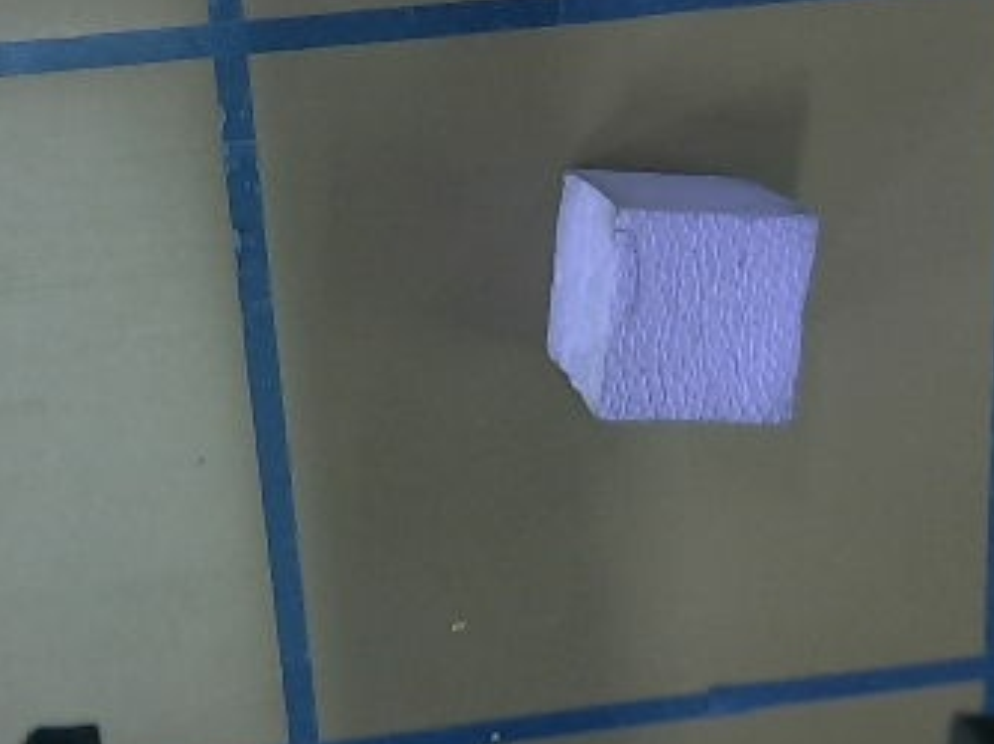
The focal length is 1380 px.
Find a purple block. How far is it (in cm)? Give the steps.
Location: (680, 284)
Opposite edges: (671, 420), (691, 177)
Size in pixels = sqrt((691 - 671)^2 + (420 - 177)^2) = 244 px
Actual size ≈ 7.0 cm
Depth = focal length * actual size / size in pixels = 1380 * 7.0 / 244 = 39.6 cm
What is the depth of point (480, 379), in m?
0.430
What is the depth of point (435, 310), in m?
0.423
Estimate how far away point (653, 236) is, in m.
0.358
